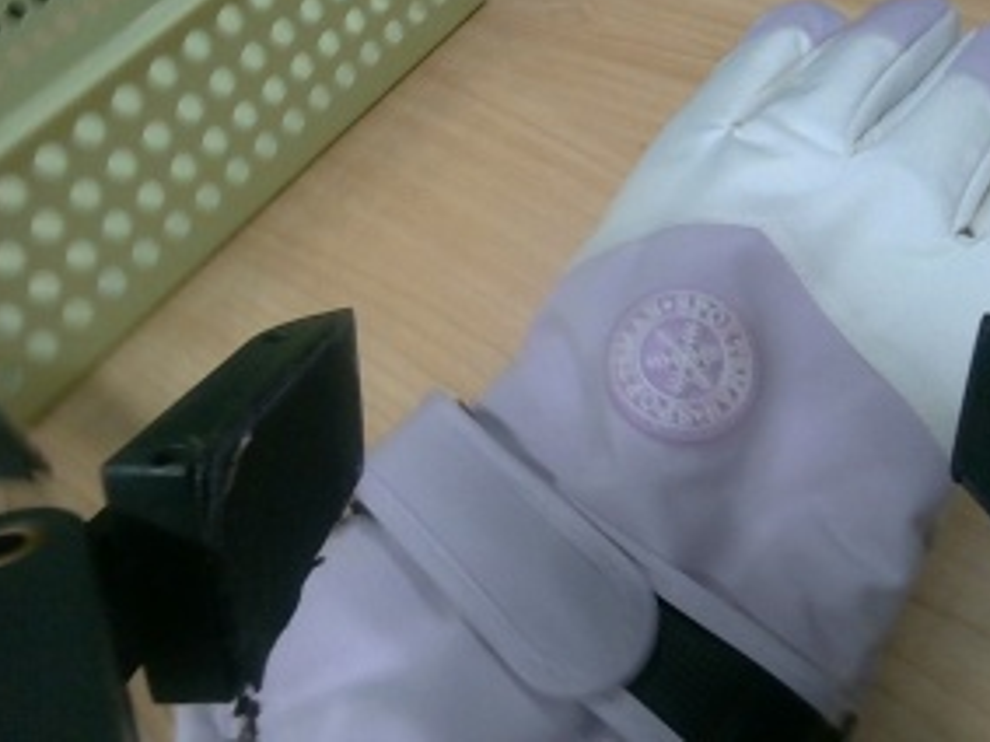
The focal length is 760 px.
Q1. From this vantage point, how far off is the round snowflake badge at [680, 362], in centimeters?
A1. 13.9

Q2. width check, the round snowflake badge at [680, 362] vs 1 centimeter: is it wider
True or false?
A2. True

